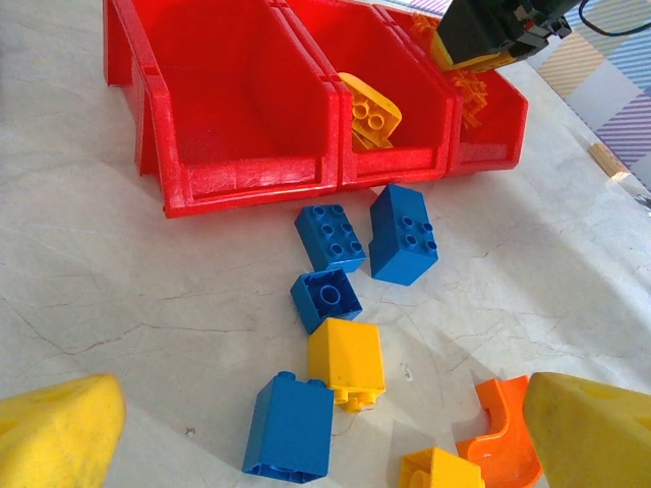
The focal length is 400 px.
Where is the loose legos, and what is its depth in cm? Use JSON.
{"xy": [404, 234], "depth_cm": 27.5}
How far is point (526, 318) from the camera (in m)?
0.33
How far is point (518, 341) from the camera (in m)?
0.31
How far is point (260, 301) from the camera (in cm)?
24.6
